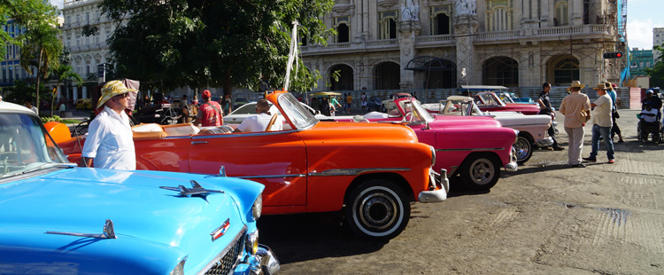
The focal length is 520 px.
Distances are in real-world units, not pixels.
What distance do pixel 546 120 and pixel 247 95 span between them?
133 feet

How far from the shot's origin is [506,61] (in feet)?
147

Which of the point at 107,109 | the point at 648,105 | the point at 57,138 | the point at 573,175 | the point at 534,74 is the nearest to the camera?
the point at 107,109

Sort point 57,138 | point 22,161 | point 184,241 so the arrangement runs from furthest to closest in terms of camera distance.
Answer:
1. point 57,138
2. point 22,161
3. point 184,241

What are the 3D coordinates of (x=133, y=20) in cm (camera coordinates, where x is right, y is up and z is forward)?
(-637, 373, 1667)

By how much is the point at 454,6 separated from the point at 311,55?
13984mm

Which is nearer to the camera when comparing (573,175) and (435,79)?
(573,175)

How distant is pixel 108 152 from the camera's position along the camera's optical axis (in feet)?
15.4

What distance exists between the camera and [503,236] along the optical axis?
5.86 meters

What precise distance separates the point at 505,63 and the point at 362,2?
13895mm

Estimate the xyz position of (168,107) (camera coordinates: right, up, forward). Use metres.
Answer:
(-6.33, 1.15, 20.16)

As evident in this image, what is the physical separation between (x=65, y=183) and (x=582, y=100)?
1003 cm

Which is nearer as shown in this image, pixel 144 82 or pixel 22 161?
pixel 22 161

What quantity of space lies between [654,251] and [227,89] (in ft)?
47.6

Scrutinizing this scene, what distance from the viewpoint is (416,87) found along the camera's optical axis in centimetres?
4550

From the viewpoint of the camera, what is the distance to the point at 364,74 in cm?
4800

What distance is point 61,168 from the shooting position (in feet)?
12.3

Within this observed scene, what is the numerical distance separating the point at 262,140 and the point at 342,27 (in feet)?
149

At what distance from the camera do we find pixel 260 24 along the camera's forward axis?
15.7 m

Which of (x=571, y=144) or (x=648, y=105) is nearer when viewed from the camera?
(x=571, y=144)

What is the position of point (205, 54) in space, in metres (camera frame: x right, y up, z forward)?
(-3.87, 2.54, 15.98)

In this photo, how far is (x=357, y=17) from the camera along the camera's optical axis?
157 feet

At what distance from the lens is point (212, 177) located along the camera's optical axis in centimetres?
396
